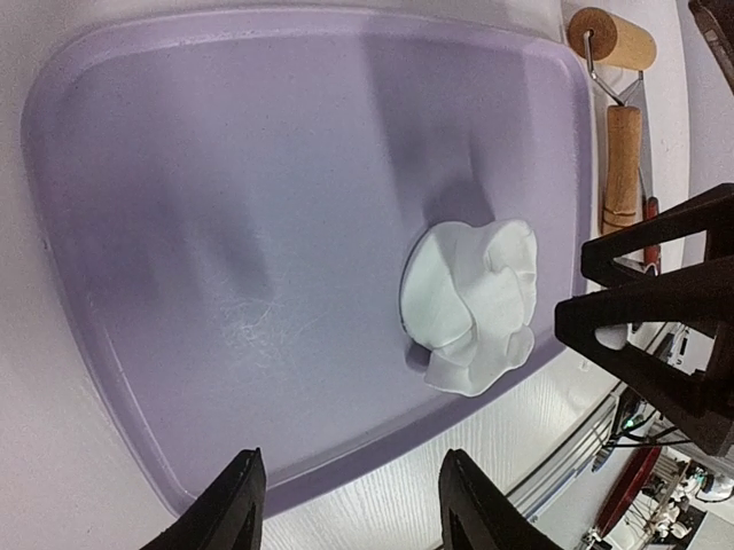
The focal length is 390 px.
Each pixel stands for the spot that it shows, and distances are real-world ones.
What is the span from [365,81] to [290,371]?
0.13 meters

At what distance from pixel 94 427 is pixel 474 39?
0.26 meters

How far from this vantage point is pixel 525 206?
22.3cm

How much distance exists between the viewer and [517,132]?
20.5 cm

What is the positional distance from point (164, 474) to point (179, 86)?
0.533 feet

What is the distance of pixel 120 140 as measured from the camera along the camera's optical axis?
0.11 meters

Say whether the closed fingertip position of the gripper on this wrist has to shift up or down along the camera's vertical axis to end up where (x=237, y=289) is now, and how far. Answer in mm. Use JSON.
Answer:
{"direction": "up", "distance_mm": 43}

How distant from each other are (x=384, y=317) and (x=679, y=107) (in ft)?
1.68

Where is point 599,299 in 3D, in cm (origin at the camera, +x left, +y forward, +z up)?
(-7.9, 11.1, -1.0)

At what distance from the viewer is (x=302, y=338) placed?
0.547ft

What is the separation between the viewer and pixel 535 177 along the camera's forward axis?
0.22 metres

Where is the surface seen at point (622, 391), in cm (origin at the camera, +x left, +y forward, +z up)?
(-34.6, 41.2, -16.1)

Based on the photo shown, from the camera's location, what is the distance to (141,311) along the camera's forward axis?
0.13m

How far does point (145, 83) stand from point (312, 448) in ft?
0.59

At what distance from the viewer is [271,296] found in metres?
0.15

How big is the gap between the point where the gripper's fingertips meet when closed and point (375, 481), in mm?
150

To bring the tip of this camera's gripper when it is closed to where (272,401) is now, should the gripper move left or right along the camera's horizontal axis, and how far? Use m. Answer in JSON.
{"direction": "left", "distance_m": 0.039}

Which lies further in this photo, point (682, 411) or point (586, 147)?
point (586, 147)

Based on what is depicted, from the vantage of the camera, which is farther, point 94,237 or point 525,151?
point 525,151

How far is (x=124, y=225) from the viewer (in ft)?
0.40

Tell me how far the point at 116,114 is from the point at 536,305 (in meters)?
0.27

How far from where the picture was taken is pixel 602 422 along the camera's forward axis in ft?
1.30

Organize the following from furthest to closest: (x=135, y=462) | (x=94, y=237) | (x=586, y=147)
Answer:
(x=586, y=147)
(x=135, y=462)
(x=94, y=237)

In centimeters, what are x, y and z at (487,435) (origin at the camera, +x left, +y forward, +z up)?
(-10.1, 27.1, -12.9)

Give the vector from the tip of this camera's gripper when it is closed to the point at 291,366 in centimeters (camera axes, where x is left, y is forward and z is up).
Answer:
(2.9, 7.4, 0.8)

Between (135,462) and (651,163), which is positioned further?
(651,163)

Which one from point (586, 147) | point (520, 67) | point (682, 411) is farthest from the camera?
point (586, 147)
